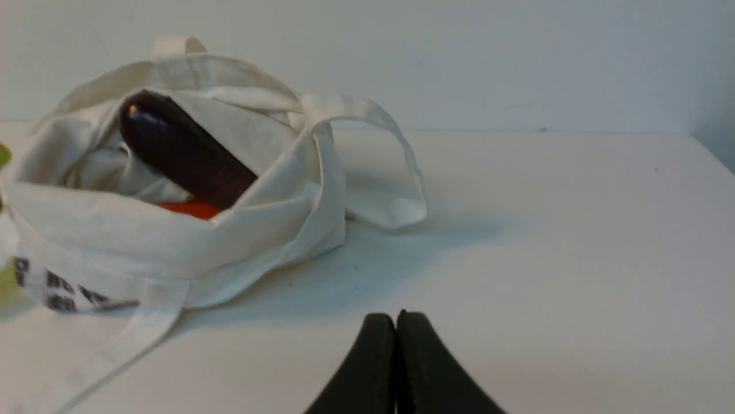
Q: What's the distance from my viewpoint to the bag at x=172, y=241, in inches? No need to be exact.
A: Approximately 12 in
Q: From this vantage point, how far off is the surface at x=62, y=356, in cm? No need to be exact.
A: Approximately 33 cm
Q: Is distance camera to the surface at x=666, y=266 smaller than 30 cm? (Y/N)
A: N
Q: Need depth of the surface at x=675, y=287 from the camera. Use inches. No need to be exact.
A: Approximately 15 in
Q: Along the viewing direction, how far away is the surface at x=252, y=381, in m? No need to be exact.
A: Approximately 0.31 m
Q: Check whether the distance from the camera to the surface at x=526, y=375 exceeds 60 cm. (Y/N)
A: N
